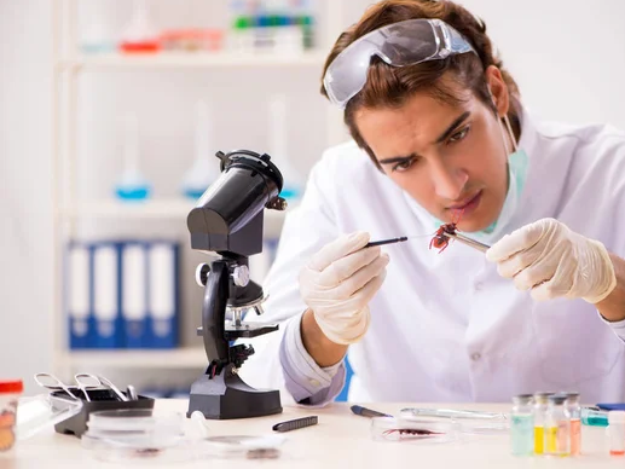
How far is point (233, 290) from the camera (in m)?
2.01
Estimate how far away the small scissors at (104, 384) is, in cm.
197.2
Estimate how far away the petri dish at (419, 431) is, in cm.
188.1
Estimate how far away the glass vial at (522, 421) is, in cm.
177.9
